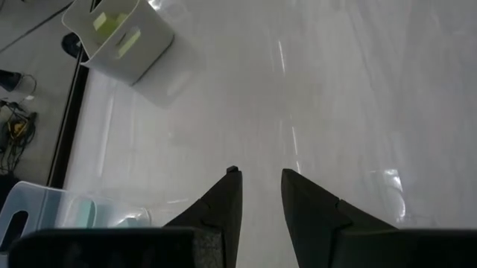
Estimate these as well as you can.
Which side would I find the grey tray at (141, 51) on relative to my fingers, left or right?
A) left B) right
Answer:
A) left
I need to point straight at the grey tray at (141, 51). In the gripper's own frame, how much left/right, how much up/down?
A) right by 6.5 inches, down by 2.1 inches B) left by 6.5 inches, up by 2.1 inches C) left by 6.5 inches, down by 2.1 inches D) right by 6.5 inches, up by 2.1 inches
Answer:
B) left by 6.5 inches, up by 2.1 inches
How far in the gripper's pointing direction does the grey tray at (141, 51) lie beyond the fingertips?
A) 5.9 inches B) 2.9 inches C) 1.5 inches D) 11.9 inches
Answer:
D) 11.9 inches
